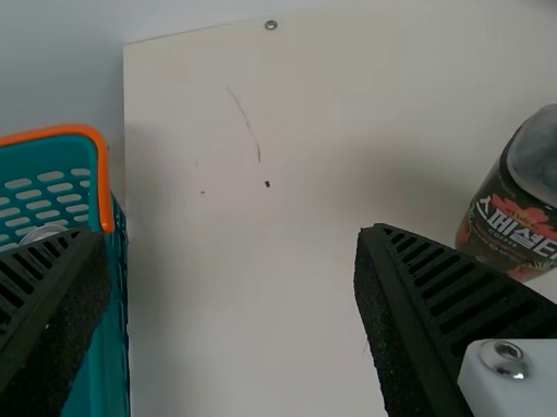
When you look at this photo, can you tell me which of the two, the bottle at (545, 191) or the point at (177, 89), is positioned farther away from the camera that took it?
=> the point at (177, 89)
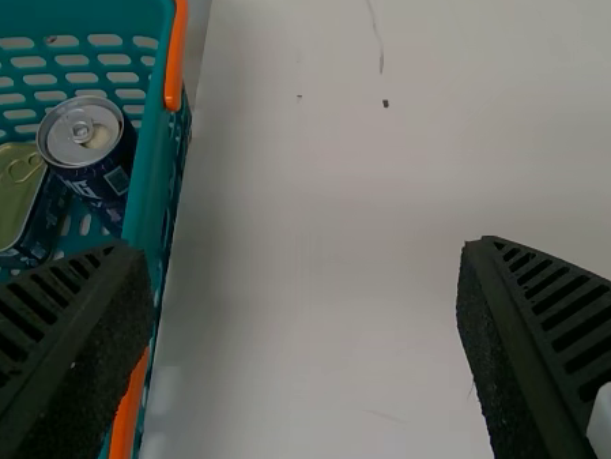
When you look at this photo, can you tell me which of the two, the point at (163, 386) or the point at (340, 23), is positioned farther away from the camera that took it?
=> the point at (340, 23)
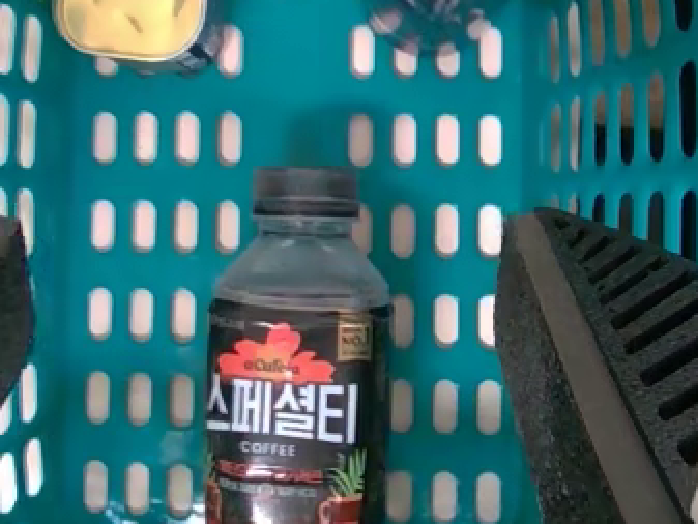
When you look at this photo, can you tell me which of the two, the point at (67, 319) or the coffee bottle at (295, 473), is positioned farther away from the camera that took it?
=> the point at (67, 319)
